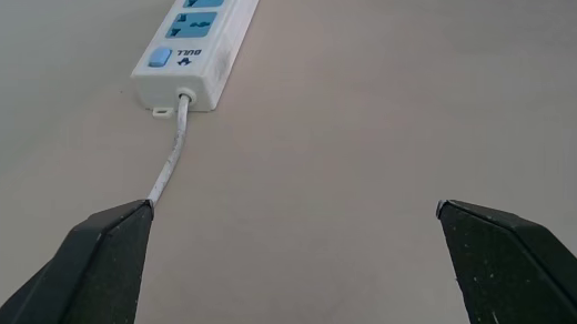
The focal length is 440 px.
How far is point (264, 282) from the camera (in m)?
0.22
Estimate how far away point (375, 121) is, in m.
0.28
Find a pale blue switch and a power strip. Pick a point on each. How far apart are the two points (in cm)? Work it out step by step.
Pale blue switch: pixel (159, 57), depth ~ 29.6 cm
Power strip: pixel (189, 57), depth ~ 29.4 cm
Difference in the image plane ~ 2.1 cm
Depth difference = 29.6 - 29.4 = 0.2 cm
Total distance = sqrt(difference in the image plane**2 + depth difference**2) = sqrt(2.1**2 + 0.2**2) = 2.1 cm
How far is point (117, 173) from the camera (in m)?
0.28
